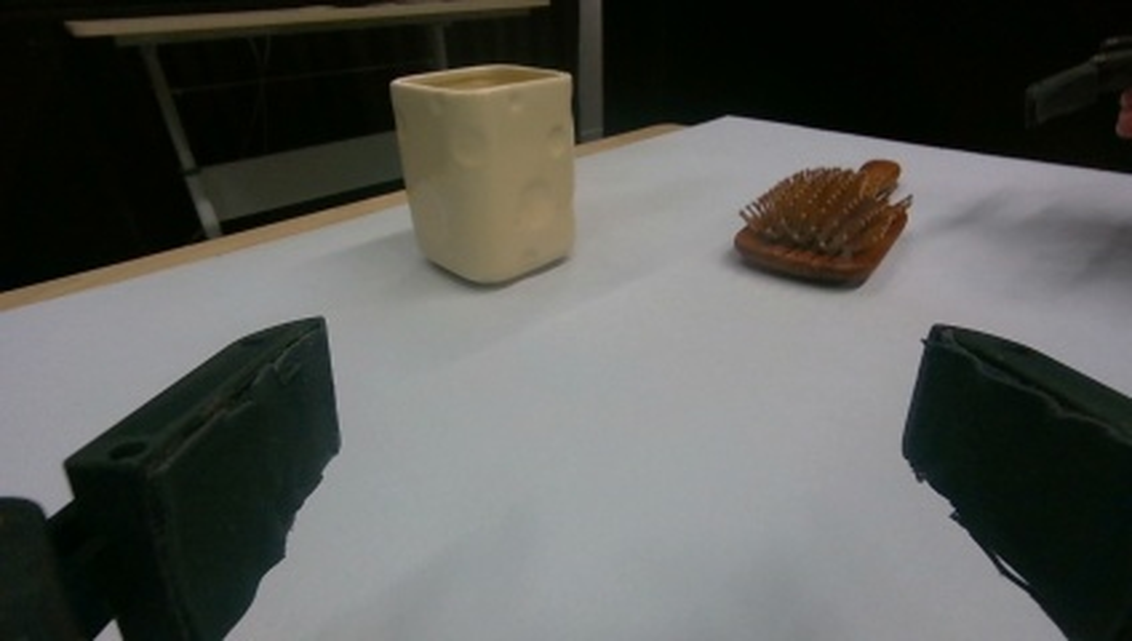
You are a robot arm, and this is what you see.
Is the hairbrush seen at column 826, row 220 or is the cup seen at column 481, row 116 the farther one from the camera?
hairbrush
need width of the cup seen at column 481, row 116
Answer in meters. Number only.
0.096
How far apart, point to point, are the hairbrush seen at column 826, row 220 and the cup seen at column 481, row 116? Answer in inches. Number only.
8.2
